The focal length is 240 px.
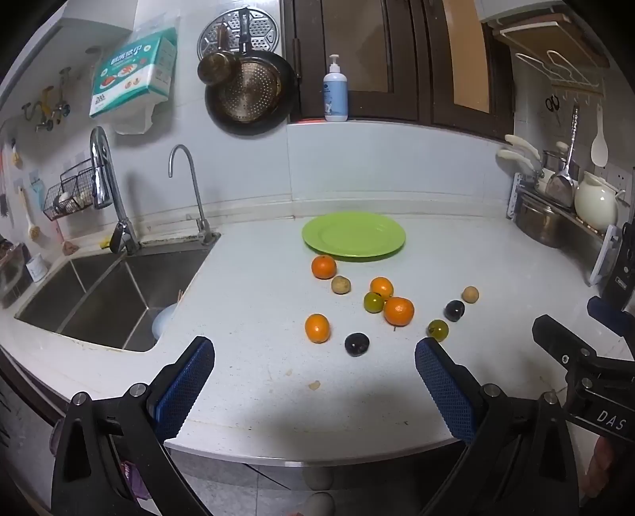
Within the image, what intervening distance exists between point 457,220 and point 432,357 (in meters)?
0.648

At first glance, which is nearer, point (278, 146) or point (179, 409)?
point (179, 409)

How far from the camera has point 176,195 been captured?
0.601 m

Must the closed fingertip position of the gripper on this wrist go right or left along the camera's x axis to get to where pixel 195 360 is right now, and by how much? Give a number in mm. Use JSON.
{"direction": "left", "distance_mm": 49}

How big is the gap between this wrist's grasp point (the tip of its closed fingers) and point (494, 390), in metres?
0.095

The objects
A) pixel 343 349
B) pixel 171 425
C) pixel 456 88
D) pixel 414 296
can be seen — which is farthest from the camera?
pixel 456 88

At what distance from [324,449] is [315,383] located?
7.6 cm

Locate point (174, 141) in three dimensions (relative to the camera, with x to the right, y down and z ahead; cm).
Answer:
(-38.0, -34.6, 51.2)

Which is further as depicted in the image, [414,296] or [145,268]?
[145,268]

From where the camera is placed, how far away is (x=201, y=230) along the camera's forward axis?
54.7 cm

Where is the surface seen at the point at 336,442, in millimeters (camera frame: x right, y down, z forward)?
(20, 159, 183)

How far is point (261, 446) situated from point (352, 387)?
0.368 feet

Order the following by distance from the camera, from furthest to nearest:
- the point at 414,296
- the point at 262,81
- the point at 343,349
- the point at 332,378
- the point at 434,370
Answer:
the point at 262,81
the point at 414,296
the point at 343,349
the point at 332,378
the point at 434,370

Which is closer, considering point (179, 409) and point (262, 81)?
point (179, 409)

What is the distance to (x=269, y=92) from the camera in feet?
1.419

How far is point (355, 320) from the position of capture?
0.319m

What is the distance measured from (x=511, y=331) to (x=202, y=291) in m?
0.500

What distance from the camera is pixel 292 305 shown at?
351 millimetres

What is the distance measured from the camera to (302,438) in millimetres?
188

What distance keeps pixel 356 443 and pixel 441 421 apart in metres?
0.088

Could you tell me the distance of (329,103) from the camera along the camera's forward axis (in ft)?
1.631

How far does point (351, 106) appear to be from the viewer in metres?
0.548

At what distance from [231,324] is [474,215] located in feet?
2.403

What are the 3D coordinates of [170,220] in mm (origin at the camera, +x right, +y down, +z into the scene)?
(-433, -147, 629)

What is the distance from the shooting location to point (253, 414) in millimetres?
209

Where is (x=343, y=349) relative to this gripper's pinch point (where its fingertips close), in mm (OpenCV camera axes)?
(35, 61, 148)

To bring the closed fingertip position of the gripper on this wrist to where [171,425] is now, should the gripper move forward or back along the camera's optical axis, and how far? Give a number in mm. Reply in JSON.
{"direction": "back", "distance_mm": 69}
